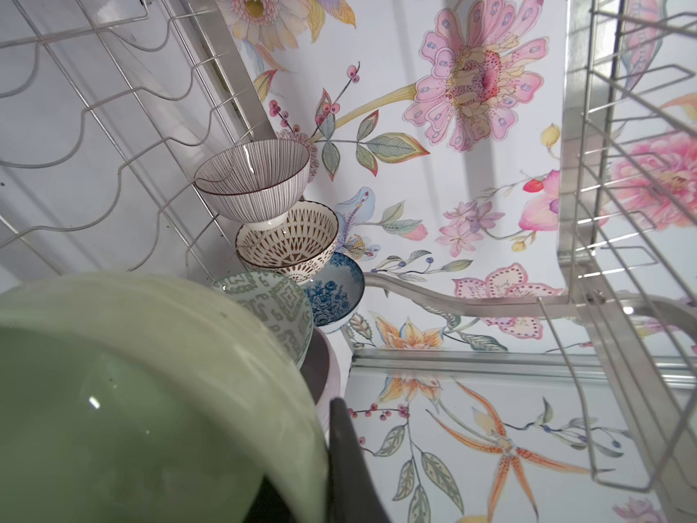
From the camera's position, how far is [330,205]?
19.53 inches

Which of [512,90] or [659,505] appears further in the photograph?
[659,505]

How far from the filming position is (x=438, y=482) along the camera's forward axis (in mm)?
528

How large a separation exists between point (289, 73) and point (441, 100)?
0.643 feet

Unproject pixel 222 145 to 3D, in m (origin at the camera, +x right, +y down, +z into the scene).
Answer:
(-0.137, -0.117, 0.295)

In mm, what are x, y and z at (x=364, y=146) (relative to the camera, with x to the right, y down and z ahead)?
(20, -157, 422)

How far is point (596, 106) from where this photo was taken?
244mm

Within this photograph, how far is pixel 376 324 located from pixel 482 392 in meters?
0.228

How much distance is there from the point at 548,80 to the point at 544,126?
0.157 ft

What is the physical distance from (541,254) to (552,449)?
0.294m

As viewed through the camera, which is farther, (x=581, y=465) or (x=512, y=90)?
(x=581, y=465)

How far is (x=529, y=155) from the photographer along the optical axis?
0.393 meters

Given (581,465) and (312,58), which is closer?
(312,58)

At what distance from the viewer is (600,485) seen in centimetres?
47.9

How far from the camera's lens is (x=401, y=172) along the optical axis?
1.437ft

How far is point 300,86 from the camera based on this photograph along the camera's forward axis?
37.8 cm

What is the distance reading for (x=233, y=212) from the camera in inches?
9.48

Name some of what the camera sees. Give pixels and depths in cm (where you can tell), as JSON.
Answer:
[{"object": "pale green ceramic bowl", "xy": [86, 408]}, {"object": "grey-green patterned bowl", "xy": [267, 303], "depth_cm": 27.1}]
